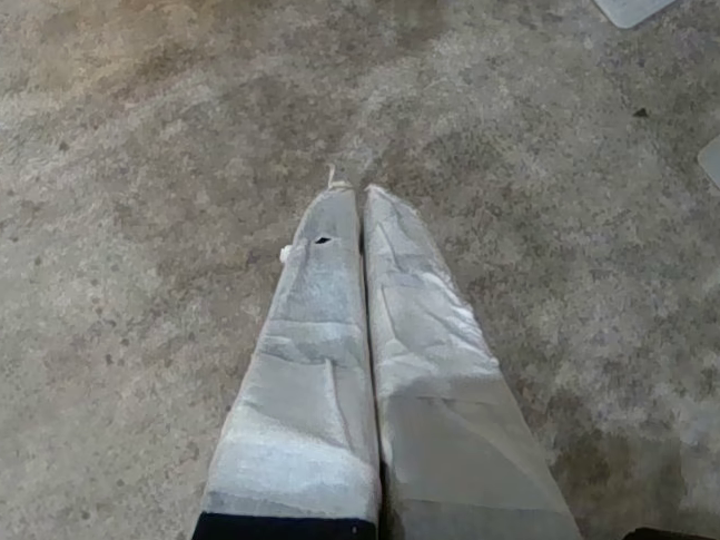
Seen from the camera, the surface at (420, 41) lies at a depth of 74.4 cm.
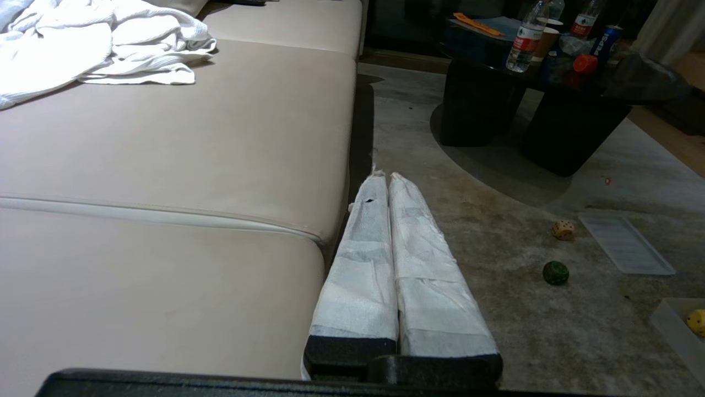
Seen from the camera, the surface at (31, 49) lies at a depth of 68.6 cm.
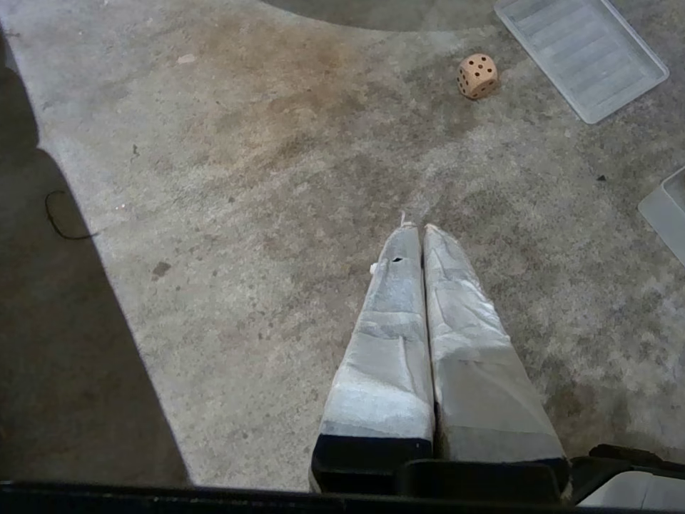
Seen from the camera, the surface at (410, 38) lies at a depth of 78.1 cm.
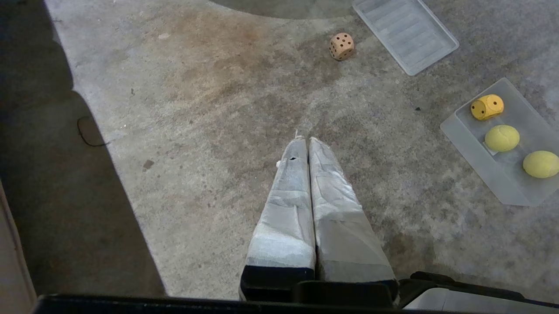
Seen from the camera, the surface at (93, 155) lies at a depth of 65.0 cm.
